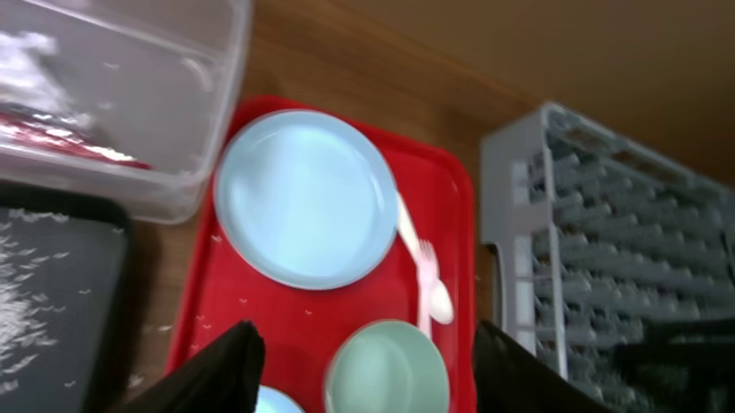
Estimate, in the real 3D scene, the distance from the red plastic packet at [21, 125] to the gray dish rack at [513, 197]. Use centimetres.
Roughly 46.2 centimetres in a straight line.
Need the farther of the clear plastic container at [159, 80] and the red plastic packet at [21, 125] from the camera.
The clear plastic container, by depth.
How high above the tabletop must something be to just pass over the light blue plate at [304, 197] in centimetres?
It reaches 1.6 centimetres.
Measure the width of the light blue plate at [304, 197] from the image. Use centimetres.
Probably around 18.7 centimetres.
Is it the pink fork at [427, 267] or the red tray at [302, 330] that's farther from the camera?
Looks like the pink fork.
